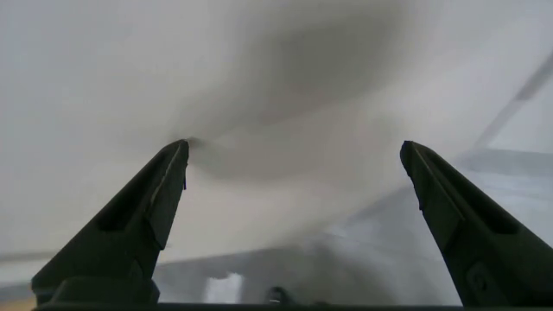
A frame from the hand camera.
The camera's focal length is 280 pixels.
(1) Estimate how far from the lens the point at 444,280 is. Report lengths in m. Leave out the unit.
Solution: 0.572
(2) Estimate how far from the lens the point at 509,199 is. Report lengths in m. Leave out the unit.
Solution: 0.560
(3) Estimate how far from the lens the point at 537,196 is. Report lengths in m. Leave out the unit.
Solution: 0.543
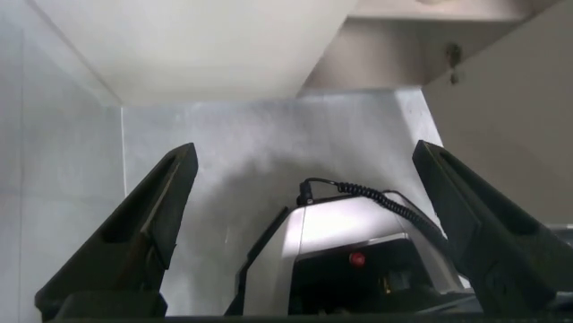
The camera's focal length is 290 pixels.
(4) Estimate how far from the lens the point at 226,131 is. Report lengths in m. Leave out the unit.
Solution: 0.804
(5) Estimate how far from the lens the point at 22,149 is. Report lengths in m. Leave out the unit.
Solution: 0.366
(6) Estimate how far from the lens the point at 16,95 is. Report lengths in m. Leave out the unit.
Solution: 0.359
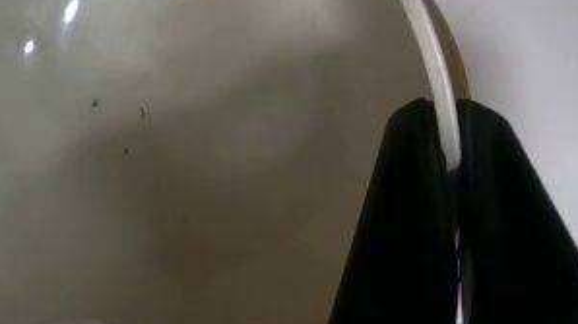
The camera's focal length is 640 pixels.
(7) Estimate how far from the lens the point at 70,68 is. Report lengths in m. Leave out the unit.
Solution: 0.185
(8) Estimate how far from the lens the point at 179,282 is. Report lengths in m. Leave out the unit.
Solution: 0.182
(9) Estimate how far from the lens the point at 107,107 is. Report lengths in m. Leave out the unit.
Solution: 0.187
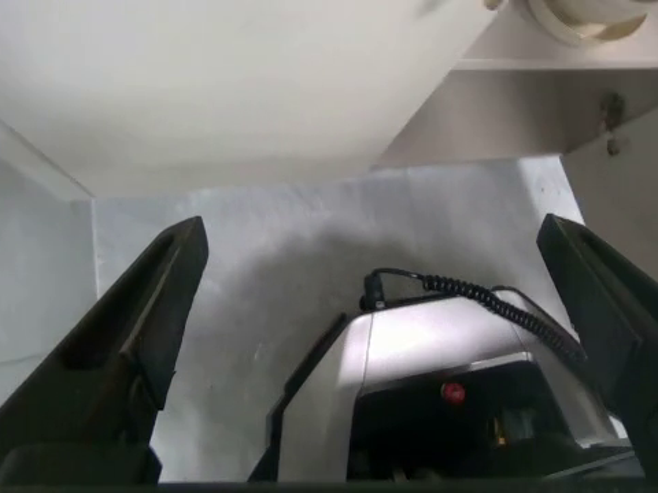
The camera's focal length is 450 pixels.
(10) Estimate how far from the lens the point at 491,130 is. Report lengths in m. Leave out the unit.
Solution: 0.763
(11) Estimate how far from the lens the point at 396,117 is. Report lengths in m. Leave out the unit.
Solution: 0.513
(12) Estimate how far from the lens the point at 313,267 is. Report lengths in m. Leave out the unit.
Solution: 0.804
